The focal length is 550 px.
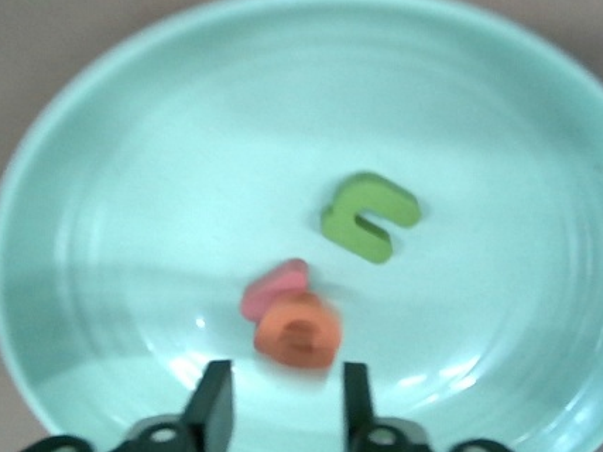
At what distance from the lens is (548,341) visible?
7.05 inches

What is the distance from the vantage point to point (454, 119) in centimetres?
14.7

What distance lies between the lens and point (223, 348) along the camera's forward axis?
0.628 ft

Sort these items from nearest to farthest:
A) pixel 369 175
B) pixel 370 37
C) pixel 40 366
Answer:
1. pixel 370 37
2. pixel 369 175
3. pixel 40 366

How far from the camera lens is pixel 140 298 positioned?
182 mm

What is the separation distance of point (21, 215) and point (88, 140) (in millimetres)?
28

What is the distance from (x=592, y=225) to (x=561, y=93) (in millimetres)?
46

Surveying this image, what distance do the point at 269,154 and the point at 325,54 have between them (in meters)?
0.033

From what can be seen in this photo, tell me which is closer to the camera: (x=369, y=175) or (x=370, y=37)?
(x=370, y=37)

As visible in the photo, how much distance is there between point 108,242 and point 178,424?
0.217 ft

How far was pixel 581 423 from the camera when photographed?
18.4 cm

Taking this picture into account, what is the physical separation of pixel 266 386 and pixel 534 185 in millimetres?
115

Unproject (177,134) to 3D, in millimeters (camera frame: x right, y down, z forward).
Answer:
(-35, -26, 153)

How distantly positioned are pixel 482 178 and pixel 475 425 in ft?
0.319

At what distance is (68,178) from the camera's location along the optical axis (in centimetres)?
15.3

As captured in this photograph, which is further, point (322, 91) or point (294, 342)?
point (294, 342)

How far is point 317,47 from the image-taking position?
137mm

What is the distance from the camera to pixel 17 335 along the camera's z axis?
16.9 centimetres

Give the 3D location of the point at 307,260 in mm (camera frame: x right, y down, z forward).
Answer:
(2, 11, 174)

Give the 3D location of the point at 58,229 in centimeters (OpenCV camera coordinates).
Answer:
(-7.0, 0.1, 16.1)

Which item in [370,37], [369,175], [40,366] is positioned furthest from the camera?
[40,366]

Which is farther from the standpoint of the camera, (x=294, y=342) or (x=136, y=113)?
(x=294, y=342)

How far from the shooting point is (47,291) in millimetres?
170
